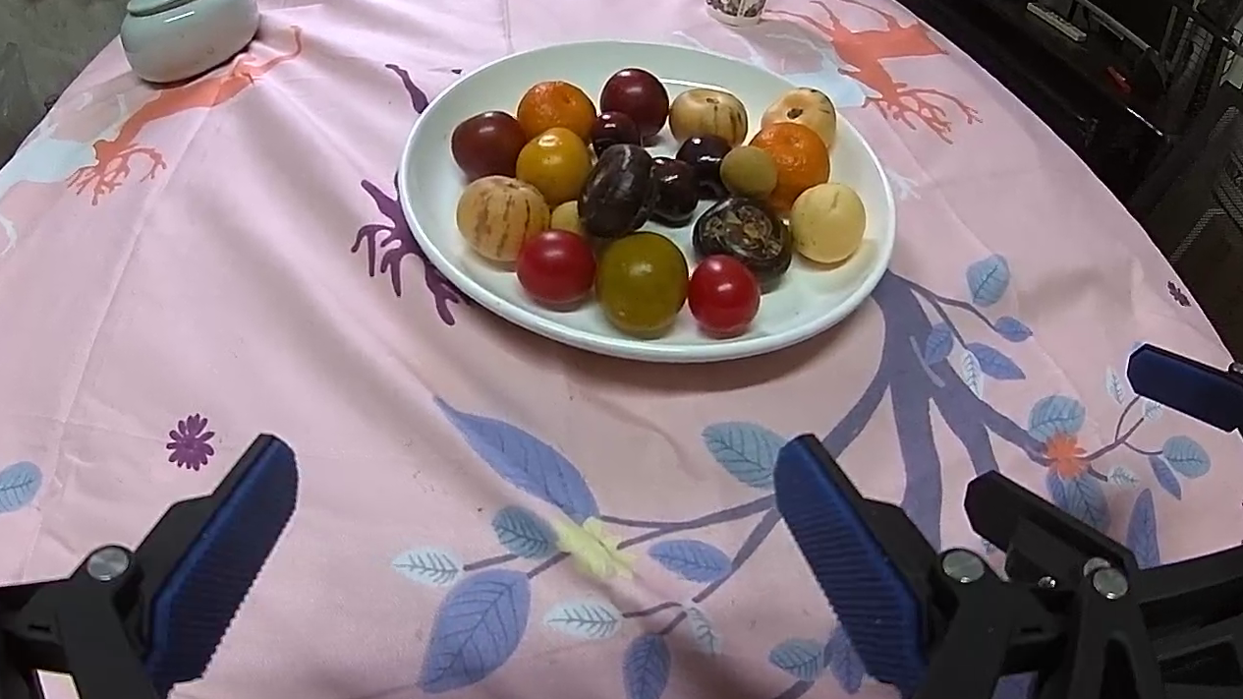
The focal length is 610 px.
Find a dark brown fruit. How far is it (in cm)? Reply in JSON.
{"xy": [618, 195], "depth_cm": 23.6}
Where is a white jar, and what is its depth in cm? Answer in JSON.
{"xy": [192, 18], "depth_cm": 43.0}
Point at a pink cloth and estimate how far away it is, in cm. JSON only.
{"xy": [536, 661], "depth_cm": 16.3}
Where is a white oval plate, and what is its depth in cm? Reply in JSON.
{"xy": [836, 297], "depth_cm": 24.1}
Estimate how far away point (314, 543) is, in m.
0.193
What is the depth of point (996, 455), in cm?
19.7
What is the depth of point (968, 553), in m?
0.064
